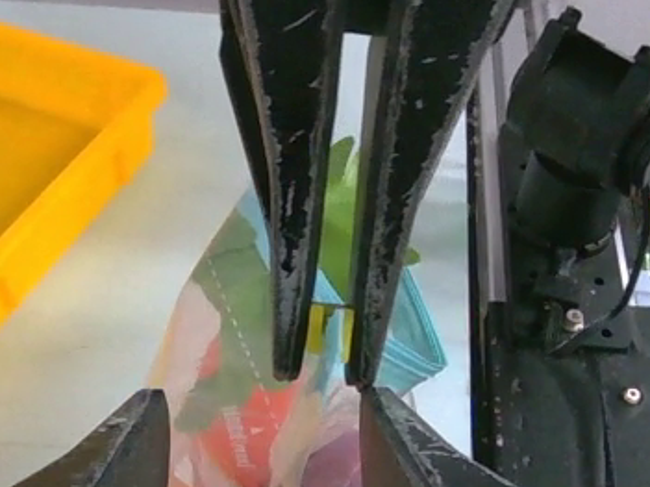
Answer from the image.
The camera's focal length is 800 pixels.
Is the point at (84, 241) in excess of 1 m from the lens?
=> no
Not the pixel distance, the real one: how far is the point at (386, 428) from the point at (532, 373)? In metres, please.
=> roughly 0.359 m
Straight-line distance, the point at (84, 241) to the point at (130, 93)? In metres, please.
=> roughly 0.113 m
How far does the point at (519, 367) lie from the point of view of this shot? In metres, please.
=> roughly 0.468 m
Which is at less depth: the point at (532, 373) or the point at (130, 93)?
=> the point at (532, 373)
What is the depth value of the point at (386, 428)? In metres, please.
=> roughly 0.126 m
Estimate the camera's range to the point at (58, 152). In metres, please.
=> roughly 0.580 m
